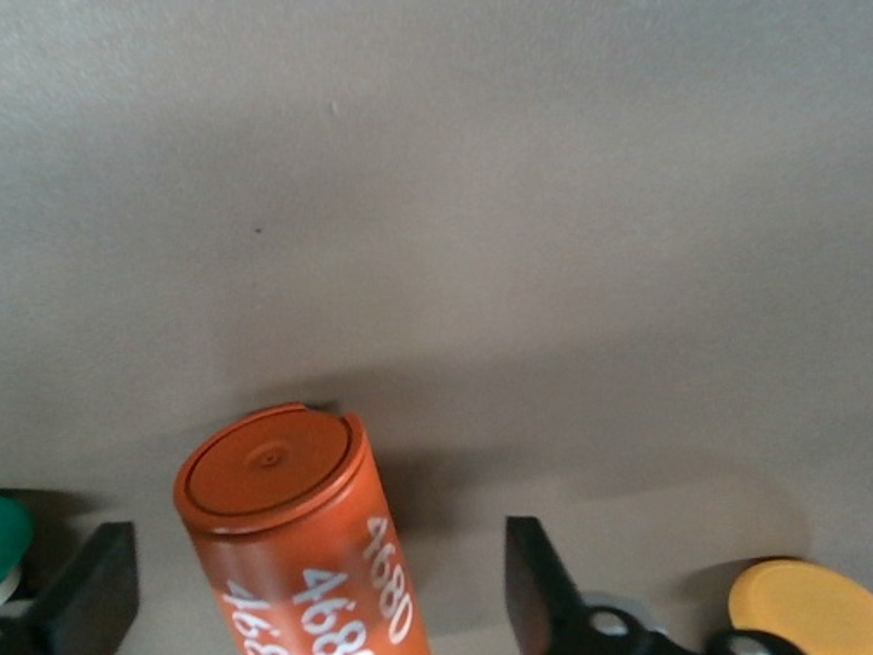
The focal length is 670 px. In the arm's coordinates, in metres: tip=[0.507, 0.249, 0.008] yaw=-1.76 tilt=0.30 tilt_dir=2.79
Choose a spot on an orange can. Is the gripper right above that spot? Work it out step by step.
Orange can: pixel (309, 572)
Going straight down, the gripper lands at: (323, 538)
Gap right in the image ≈ -0.001 m
Gap up in the image ≈ 0.009 m, after correcting for the viewing angle (in raw pixels, the point is below the landing spot)
Image right, in the arm's axes = (cos(yaw), sin(yaw)) = (cos(-1.76), sin(-1.76)) = (-0.188, -0.982)
Image up, in the arm's axes = (-sin(yaw), cos(yaw)) = (0.982, -0.188)
Move = gap right × image right + gap up × image up = -0.001 × (-0.188, -0.982) + 0.009 × (0.982, -0.188) = (0.009, -0.001) m
Goal = tip + move = (0.507, 0.249) + (0.009, -0.001) = (0.516, 0.248) m
Distance to move = √(0.009² + (-0.001)²) = 0.009 m
Lined up (within 0.02 m)? 0.009 < 0.02, so yes
